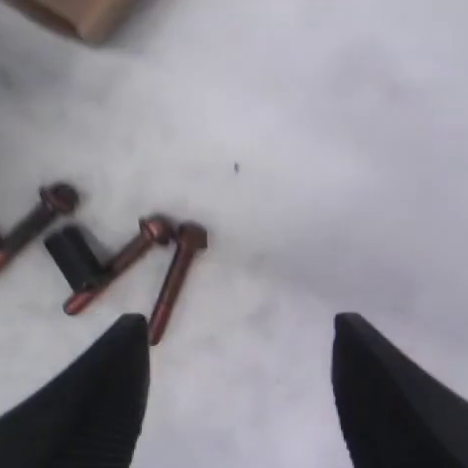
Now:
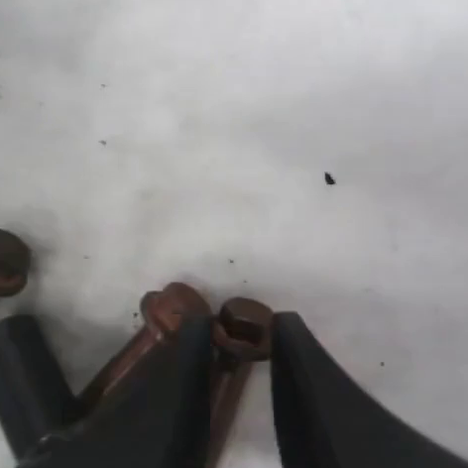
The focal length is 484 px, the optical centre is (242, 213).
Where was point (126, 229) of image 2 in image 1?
[128, 184]
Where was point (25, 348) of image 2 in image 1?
[76, 240]
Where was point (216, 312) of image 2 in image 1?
[176, 229]
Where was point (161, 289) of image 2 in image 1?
[147, 215]
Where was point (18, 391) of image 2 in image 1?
[73, 260]
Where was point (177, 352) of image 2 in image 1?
on the gripper
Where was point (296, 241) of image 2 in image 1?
[216, 195]
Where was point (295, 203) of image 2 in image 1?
[216, 176]
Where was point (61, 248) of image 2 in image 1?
[93, 191]
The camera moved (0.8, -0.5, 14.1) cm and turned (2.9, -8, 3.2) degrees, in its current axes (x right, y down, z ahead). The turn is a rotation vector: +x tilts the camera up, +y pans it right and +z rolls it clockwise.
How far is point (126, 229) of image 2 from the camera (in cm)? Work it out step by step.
Match in image 1: (128, 184)
Lens distortion: small
Corrected for the turn = (128, 184) rotated by (-2.9, 8, -3.2) degrees = (197, 213)
Parallax in x = 197 - 126 = 71 px
Pixels from centre = 197 - 242 = -45 px
Depth = (focal length * move right - pixels from centre * move ahead) / parallax = (484 * 0.8 - (-45) * 14.1) / 71 = (387.2 - (-634.5)) / 71 = 1021.7 / 71 = 14.4 cm
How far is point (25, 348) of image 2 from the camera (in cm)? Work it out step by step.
Match in image 1: (76, 240)
Lens distortion: small
Corrected for the turn = (76, 240) rotated by (-2.9, 8, -3.2) degrees = (150, 270)
Parallax in x = 150 - 25 = 125 px
Pixels from centre = 150 - 242 = -92 px
Depth = (focal length * move right - pixels from centre * move ahead) / parallax = (484 * 0.8 - (-92) * 14.1) / 125 = (387.2 - (-1297.2)) / 125 = 1684.4 / 125 = 13.5 cm
